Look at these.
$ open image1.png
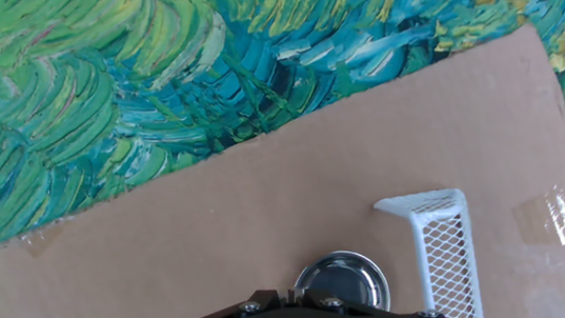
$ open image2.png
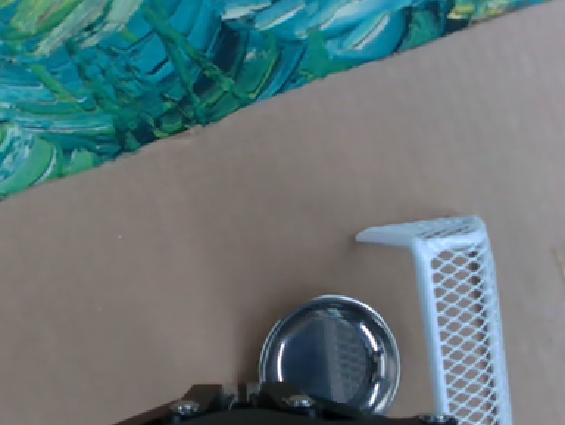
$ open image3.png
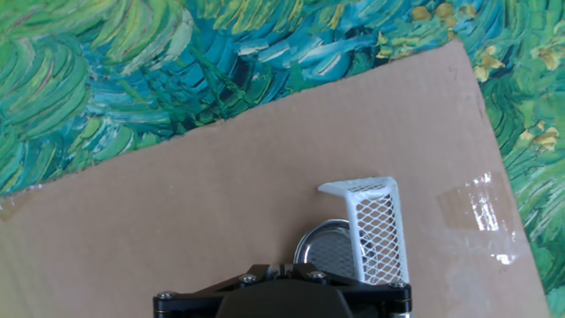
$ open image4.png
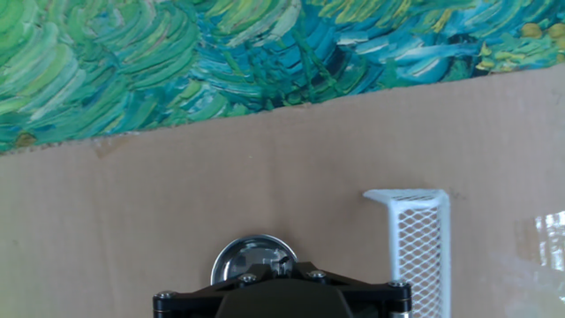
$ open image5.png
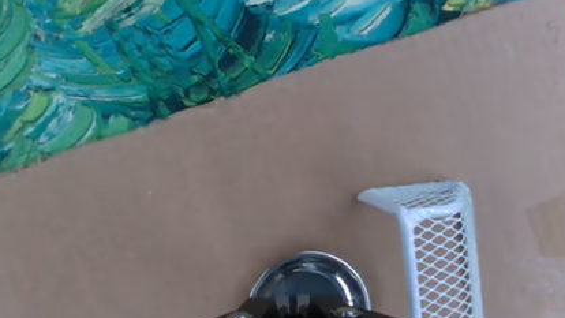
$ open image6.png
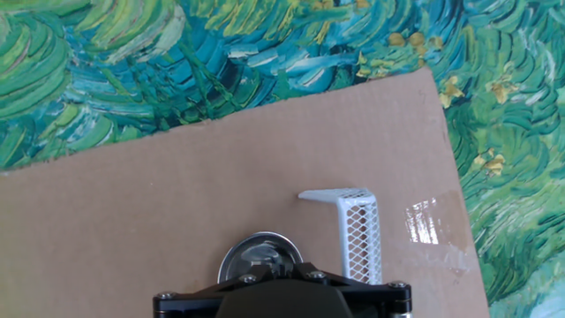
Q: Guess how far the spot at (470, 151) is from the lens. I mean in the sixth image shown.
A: 0.364 meters.
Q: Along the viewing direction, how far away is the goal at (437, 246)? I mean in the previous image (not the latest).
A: Roughly 0.312 meters from the viewpoint.
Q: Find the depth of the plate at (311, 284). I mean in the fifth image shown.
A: Around 0.294 meters.
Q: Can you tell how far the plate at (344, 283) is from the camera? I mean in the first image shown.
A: Approximately 0.292 meters.
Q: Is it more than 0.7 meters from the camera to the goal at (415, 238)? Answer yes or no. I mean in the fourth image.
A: no
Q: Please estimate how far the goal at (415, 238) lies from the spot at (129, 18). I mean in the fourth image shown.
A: My estimate is 0.253 meters.
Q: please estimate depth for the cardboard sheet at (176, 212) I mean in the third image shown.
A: Depth: 0.270 meters.
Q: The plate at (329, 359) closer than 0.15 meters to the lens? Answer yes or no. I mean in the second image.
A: no
